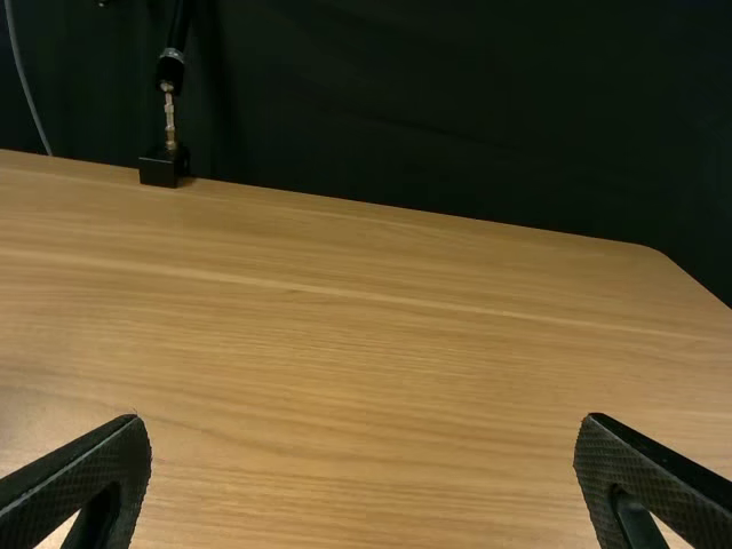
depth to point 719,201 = 67.9 centimeters.
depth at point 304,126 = 67.1 centimeters.
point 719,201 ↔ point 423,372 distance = 63.8 centimeters.
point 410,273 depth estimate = 46.9 centimeters.
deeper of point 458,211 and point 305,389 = Point 458,211.
